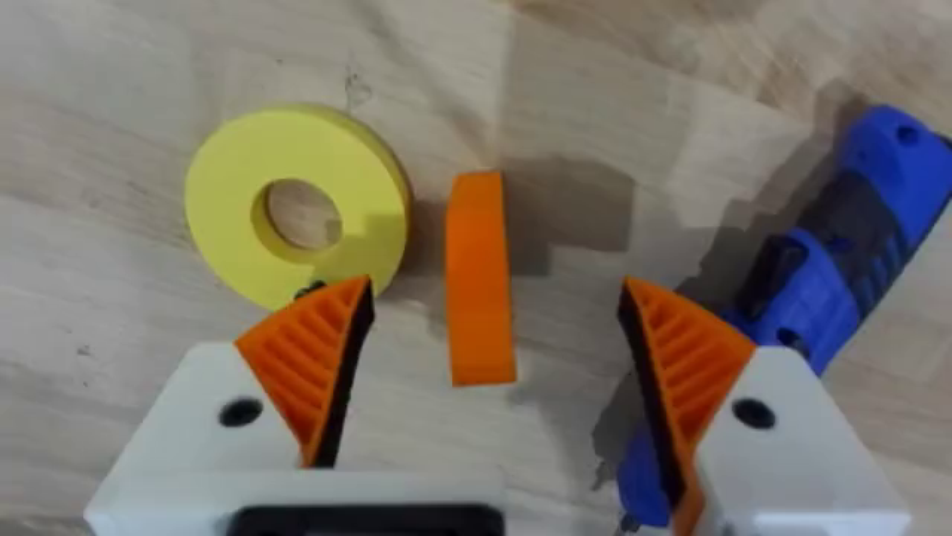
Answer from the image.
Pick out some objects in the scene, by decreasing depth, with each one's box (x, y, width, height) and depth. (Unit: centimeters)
- yellow ring: [184, 106, 225, 204], 21.3 cm
- blue tool: [617, 106, 335, 421], 20.8 cm
- orange block: [445, 171, 71, 215], 17.3 cm

